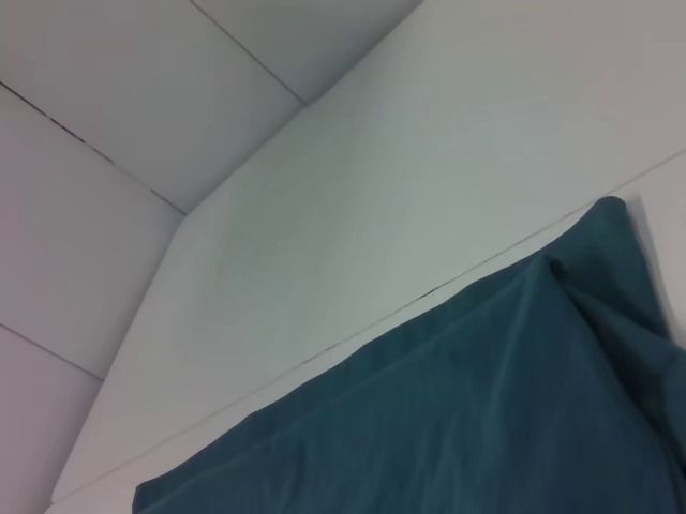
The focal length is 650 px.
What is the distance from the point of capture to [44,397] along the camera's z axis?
1.00 m

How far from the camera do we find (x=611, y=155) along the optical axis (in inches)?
16.06

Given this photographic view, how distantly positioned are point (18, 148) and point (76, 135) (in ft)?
0.33

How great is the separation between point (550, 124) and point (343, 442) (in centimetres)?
27.4

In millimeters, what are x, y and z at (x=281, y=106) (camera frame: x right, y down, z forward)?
(-113, -253, 1077)

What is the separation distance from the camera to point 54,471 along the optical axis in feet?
3.14

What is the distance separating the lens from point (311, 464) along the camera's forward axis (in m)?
0.46

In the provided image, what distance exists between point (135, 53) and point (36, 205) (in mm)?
308

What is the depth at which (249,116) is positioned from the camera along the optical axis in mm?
1100

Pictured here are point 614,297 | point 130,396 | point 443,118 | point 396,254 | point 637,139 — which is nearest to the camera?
point 614,297

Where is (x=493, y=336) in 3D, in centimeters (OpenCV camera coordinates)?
(8.6, 4.7, 39.0)

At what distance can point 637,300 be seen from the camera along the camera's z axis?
0.32 metres

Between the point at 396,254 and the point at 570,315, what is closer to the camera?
the point at 570,315

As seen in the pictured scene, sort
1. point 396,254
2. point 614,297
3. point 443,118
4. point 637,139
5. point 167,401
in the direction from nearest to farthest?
1. point 614,297
2. point 637,139
3. point 396,254
4. point 443,118
5. point 167,401

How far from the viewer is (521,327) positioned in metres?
0.37

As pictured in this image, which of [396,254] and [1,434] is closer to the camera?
[396,254]

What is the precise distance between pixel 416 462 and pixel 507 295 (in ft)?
0.38

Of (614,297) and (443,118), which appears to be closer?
(614,297)

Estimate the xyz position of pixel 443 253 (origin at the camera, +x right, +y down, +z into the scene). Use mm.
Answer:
(71, -4, 490)

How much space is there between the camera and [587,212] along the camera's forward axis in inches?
15.03

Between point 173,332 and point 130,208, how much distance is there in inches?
16.02

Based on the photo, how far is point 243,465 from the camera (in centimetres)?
53.0

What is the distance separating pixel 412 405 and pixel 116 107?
0.91 m
